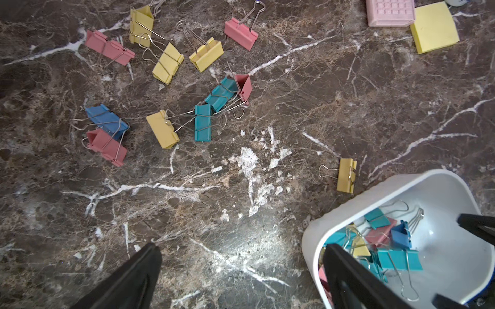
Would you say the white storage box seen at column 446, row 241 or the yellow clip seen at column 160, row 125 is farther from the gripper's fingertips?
the white storage box
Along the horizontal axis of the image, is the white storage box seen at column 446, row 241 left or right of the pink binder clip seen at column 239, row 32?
right
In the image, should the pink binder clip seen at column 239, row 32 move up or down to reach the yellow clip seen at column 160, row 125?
down
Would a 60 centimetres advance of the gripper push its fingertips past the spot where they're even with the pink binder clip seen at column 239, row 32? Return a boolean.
true
